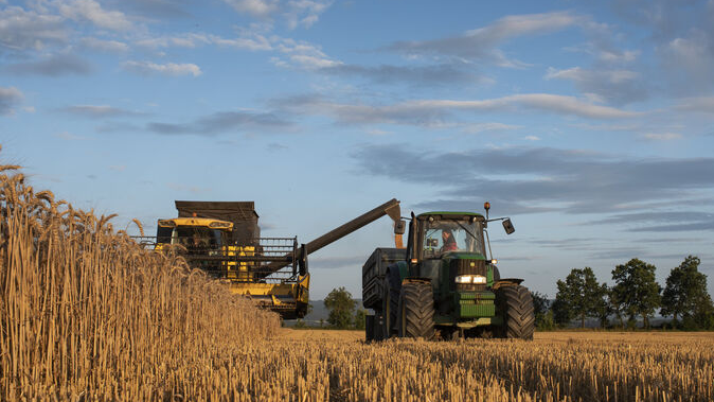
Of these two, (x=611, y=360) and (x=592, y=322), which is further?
(x=592, y=322)

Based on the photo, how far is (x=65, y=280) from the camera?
4.90 metres

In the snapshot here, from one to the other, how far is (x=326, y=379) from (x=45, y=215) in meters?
2.30

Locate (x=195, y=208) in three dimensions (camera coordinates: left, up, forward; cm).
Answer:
(534, -25, 2261)

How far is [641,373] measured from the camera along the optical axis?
495cm

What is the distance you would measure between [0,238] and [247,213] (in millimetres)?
19179

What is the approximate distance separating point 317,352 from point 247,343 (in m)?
4.28

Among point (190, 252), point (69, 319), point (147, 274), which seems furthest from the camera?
point (190, 252)

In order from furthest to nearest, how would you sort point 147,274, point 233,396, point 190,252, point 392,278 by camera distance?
point 190,252
point 392,278
point 147,274
point 233,396

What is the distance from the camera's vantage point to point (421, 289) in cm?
1112

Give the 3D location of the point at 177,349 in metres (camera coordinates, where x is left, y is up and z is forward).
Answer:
(2.16, -1.79, 8.23)

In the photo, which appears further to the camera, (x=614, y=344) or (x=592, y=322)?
(x=592, y=322)

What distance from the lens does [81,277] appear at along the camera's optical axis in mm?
5288

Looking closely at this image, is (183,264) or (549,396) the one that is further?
(183,264)

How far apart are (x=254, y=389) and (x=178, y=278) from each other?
4573mm

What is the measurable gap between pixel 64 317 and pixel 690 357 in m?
6.01

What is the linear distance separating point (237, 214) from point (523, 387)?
62.0 ft

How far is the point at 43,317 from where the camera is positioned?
4649 millimetres

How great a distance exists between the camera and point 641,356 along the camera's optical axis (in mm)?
6972

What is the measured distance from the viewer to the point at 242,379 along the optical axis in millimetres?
4839

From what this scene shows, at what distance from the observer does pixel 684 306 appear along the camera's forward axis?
53322 mm

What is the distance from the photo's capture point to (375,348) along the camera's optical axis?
8743mm

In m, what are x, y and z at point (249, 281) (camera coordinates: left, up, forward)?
(3.00, -2.25, 19.06)
